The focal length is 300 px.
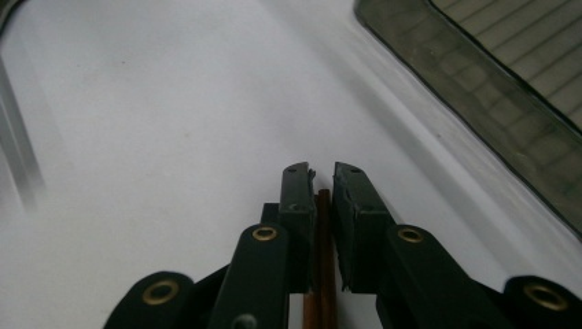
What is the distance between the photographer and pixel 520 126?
102 millimetres

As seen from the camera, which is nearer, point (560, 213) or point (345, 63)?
point (560, 213)

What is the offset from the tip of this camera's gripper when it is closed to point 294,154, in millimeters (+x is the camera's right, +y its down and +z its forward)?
(-7, -11, 8)

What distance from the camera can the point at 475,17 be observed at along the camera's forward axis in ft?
0.471

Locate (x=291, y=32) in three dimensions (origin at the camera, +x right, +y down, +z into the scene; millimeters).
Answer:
(0, -64, 144)

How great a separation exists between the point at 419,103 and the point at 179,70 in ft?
0.355

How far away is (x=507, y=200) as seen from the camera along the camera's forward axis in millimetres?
113

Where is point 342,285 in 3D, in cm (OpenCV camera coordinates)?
(1.5, 3.6, 8.7)

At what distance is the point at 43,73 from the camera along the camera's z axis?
136 mm

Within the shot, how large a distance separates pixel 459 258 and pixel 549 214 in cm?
4.0

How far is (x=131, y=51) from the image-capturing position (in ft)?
0.461

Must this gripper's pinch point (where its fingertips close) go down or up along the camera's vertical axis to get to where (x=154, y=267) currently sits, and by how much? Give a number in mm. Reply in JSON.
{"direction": "down", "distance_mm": 30}

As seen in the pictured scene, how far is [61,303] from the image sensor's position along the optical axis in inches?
4.00

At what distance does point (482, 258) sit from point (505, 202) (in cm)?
2.4

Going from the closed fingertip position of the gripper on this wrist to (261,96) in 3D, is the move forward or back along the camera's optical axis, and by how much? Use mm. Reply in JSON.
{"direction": "forward", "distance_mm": 18}

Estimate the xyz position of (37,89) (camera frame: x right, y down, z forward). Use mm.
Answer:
(-114, -34, 133)

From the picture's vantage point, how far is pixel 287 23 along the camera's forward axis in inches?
5.73

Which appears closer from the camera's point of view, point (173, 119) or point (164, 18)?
point (173, 119)

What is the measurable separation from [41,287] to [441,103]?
16.9 cm

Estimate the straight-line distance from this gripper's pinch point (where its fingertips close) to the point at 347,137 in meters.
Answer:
0.025

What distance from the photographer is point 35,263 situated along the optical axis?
0.349 ft

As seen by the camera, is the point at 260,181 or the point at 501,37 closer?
the point at 260,181

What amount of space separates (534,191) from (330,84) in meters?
0.090

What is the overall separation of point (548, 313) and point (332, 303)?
5.3 cm

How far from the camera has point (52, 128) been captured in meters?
0.126
